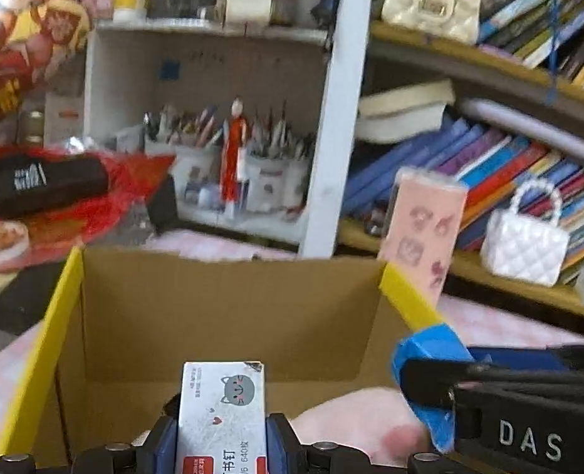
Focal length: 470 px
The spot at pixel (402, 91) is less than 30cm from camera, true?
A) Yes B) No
B
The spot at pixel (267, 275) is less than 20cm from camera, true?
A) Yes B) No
B
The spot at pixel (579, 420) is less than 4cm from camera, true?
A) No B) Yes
A
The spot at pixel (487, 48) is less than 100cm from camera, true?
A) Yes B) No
A
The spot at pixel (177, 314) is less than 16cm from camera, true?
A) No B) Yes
A
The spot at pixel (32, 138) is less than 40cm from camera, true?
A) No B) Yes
A
